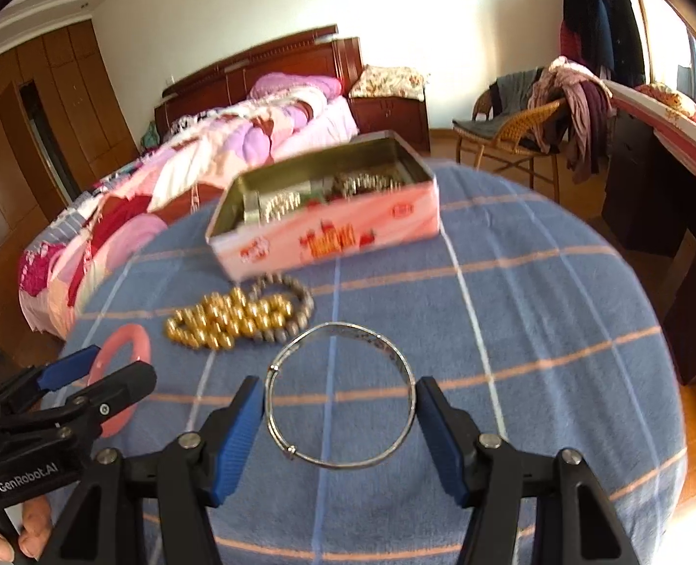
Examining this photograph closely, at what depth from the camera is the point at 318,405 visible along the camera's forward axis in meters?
0.157

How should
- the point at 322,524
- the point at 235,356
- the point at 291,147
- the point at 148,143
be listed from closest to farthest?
the point at 322,524 → the point at 235,356 → the point at 291,147 → the point at 148,143

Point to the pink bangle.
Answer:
[116,339]

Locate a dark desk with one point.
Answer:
(662,168)

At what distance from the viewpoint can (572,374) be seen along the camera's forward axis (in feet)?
0.427

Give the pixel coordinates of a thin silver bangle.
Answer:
(369, 463)

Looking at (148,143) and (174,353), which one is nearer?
(174,353)

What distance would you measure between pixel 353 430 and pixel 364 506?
42mm

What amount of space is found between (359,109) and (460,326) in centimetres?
206.9

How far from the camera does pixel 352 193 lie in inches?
10.95

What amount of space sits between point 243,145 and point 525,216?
2.844 ft

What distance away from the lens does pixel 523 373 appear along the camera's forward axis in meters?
0.142

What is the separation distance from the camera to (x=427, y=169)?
0.236 meters

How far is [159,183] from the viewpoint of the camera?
754mm

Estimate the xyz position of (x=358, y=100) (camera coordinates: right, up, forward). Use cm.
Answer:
(8.5, 126.3, 178.8)

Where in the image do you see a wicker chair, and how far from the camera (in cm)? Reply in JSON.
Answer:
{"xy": [516, 124], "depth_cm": 79.2}

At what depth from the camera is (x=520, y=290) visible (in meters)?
0.185

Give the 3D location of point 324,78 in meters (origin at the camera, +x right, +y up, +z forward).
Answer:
(-0.140, 1.388, 1.679)

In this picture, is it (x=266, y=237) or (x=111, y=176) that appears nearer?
(x=266, y=237)

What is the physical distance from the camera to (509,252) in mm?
212

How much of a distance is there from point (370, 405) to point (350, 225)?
0.139 m
